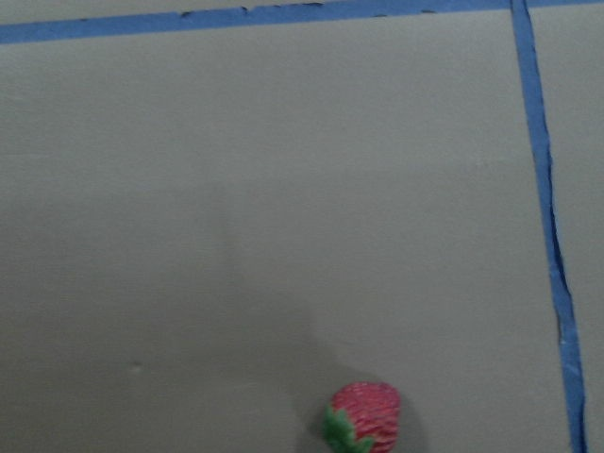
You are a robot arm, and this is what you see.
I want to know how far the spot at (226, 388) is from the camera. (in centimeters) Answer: 19.5cm.
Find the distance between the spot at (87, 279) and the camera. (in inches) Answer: 7.8in.
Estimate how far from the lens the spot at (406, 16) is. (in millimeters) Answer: 215mm.
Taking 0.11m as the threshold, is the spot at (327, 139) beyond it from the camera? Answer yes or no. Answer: Yes.
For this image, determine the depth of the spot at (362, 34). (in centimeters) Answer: 21.3cm.
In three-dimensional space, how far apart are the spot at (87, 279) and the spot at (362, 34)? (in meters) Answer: 0.173m.
